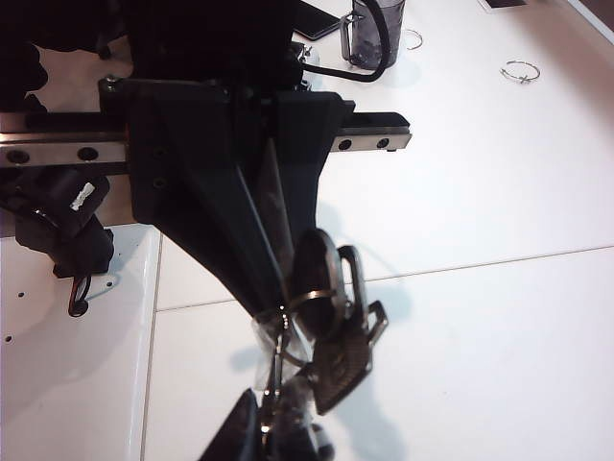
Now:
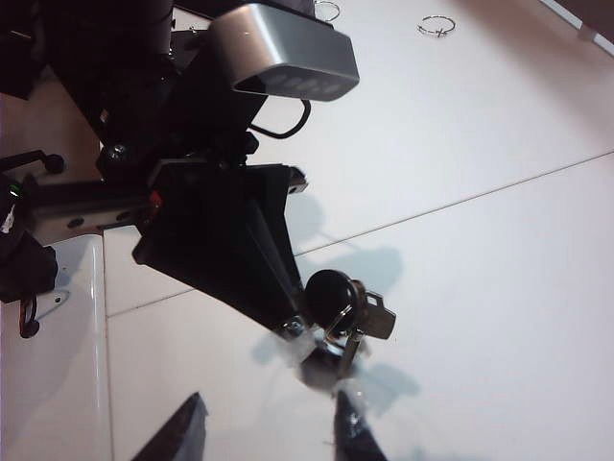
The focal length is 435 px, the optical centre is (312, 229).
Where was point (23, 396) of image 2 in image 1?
[61, 375]
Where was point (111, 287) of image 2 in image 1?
[163, 281]
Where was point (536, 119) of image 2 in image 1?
out of view
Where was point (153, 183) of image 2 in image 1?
moved
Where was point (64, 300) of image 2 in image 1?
[115, 285]
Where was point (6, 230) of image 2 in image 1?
[75, 208]
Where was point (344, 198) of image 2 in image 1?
[407, 232]
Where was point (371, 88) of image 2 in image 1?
[447, 124]
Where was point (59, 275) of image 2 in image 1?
[114, 259]
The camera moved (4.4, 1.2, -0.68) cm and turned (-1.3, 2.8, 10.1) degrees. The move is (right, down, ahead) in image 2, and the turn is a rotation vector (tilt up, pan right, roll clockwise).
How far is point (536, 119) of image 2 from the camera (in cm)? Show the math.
Match in image 1: out of view, so can't triangulate
Depth by eye ≈ 54.7 cm
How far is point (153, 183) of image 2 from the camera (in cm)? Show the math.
Match in image 1: it moved, so can't triangulate
Depth by eye ≈ 18.5 cm
